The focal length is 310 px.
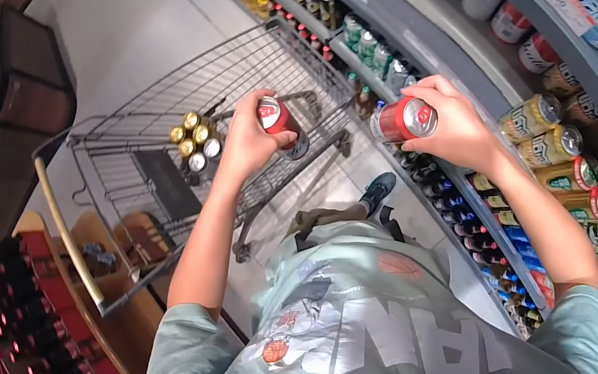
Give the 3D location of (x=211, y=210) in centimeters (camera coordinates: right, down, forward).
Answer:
(-11.4, 2.9, 39.8)

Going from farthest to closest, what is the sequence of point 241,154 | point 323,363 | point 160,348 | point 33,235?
point 33,235 → point 241,154 → point 160,348 → point 323,363

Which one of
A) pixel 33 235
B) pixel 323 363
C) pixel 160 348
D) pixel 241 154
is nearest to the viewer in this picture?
pixel 323 363

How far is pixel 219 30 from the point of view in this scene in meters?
1.585

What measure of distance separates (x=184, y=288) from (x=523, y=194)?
450 mm

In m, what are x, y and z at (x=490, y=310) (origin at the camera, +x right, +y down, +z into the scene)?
(0.959, 0.608, 1.265)

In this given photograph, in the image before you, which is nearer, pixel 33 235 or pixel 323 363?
pixel 323 363

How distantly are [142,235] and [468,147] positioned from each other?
4.568ft

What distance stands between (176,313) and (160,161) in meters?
0.699

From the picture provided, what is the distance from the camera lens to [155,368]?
288 mm

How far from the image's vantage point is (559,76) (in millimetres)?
380

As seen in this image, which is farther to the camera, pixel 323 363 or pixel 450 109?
pixel 450 109

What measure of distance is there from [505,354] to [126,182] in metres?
0.916

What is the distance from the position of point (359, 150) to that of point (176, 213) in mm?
923

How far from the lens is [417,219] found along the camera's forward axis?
1.376m

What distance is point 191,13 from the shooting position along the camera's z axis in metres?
1.683

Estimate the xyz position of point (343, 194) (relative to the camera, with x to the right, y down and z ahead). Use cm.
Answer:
(21.0, 3.6, 148.1)

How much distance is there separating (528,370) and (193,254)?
1.366ft

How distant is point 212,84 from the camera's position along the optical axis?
96.9cm

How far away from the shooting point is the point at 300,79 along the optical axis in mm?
1067

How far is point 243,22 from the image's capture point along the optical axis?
150.7cm

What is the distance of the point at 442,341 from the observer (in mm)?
248

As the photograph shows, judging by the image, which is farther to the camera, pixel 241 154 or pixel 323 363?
pixel 241 154
